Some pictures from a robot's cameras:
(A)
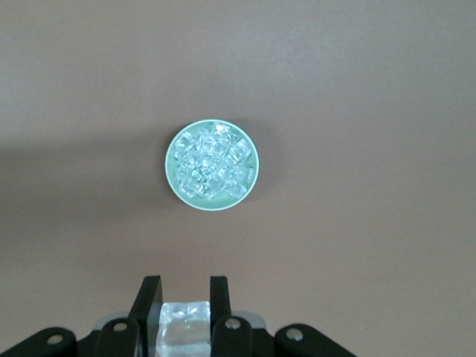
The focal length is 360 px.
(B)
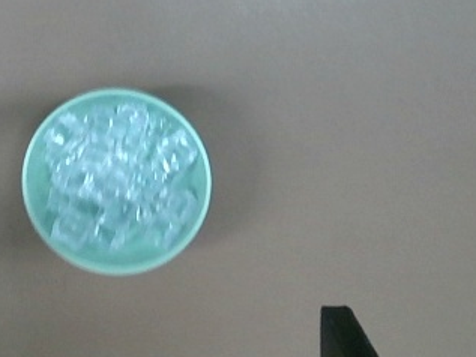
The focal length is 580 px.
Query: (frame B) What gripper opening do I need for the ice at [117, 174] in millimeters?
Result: 99 mm
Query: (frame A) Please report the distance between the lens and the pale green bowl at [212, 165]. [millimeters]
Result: 536 mm
